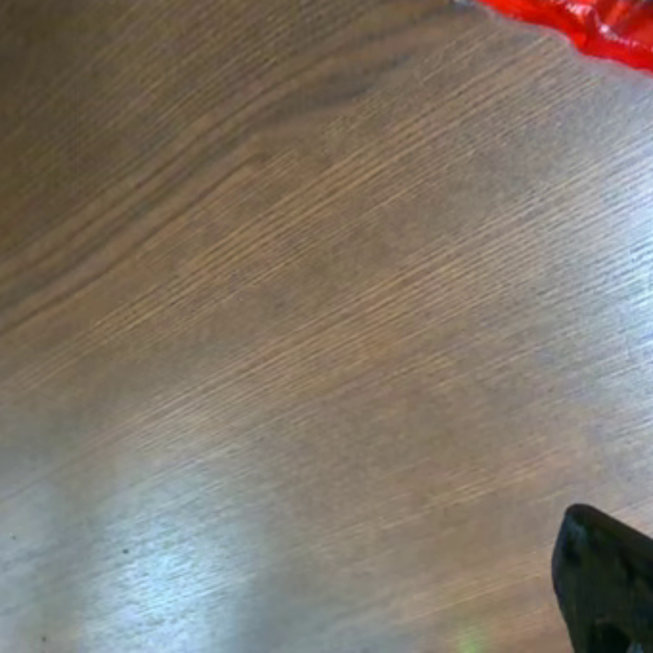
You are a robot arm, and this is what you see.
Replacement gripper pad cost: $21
Q1. Does the TCP fall short of the red packet near [644, 10] after 7 centimeters along its heading?
A1. Yes.

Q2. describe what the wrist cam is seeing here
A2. The view is mostly a brown wood-grain surface with diagonal grain lines. A shiny red piece of what looks like plastic packaging pokes in at the top right corner, and a black part, probably the gripper, shows at the bottom right. Pale reflections and a few tiny dark specks are visible on the surface.

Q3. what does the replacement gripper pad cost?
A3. The replacement gripper pad costs $21.

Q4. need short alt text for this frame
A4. Wood-grain surface with objects at the right corners

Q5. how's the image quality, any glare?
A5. Slightly soft, with glare at lower left and right

